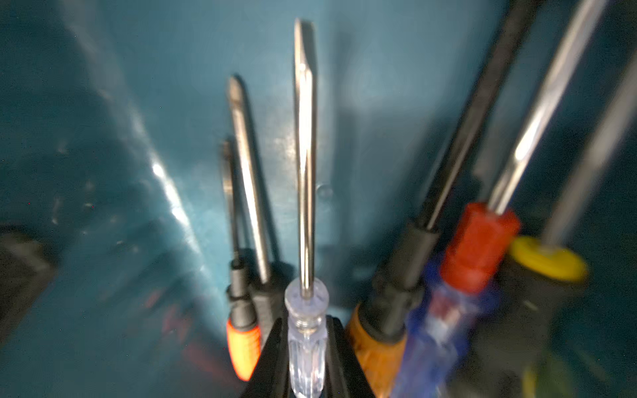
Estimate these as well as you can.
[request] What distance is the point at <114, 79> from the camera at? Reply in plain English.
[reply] The camera is 2.8in from the point at <114, 79>.
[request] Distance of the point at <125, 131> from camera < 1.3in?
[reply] No
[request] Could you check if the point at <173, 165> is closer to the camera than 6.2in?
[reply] Yes
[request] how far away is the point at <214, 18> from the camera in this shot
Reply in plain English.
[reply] Somewhere near 2.5in.
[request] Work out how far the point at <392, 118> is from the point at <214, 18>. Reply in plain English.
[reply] Just about 2.3in.
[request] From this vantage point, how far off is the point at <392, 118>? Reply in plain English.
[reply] 2.8in.
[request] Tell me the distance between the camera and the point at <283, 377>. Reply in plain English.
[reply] Somewhere near 2.6in.
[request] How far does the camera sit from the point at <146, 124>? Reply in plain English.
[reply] I'd say 3.1in.
